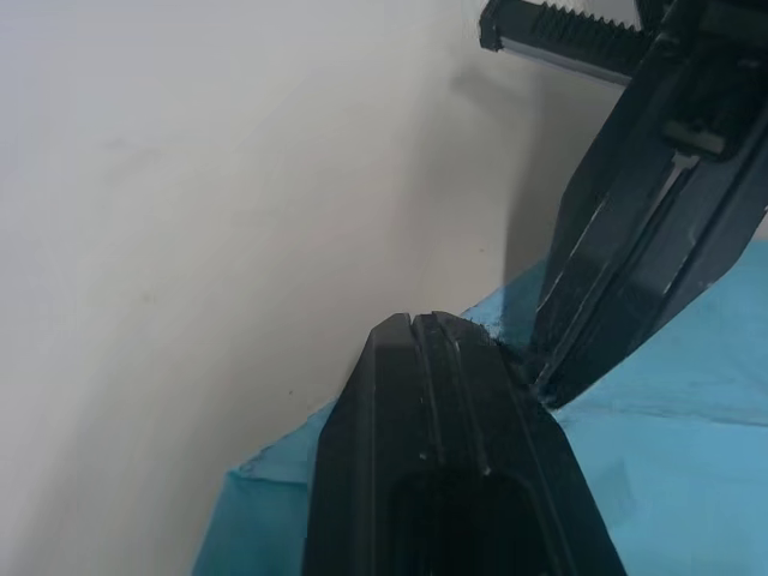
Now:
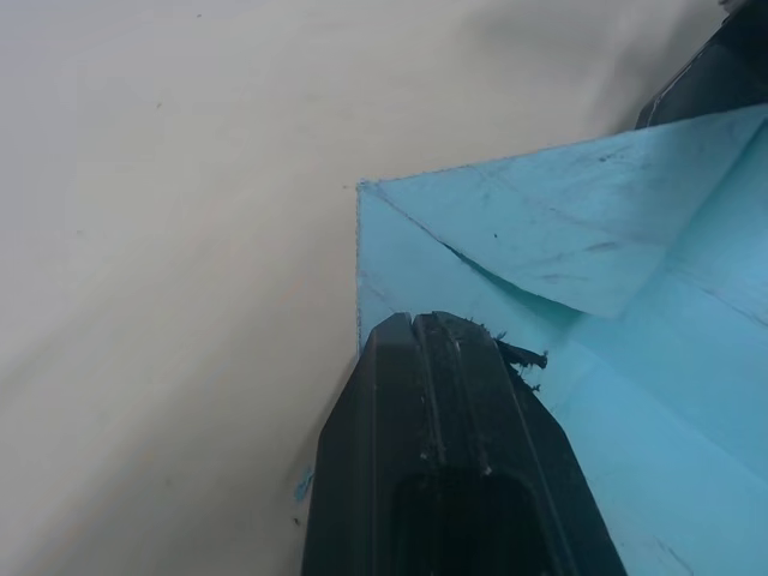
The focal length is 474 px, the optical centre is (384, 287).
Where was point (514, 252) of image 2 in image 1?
hidden
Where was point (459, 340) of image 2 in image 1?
on the gripper
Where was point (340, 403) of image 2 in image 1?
on the gripper
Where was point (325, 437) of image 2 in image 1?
on the gripper
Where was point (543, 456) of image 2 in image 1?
on the gripper
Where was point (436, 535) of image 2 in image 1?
on the gripper
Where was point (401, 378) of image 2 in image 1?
on the gripper
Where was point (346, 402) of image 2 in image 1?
on the gripper
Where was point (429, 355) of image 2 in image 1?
on the gripper
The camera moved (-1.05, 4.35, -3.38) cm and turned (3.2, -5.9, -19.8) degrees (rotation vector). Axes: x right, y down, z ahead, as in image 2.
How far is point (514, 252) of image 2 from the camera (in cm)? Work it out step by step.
In image 1: hidden, so can't triangulate
Depth ≈ 10.4 cm
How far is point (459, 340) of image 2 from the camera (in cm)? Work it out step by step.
In image 1: it moves with the camera, so can't triangulate
Depth ≈ 7.5 cm
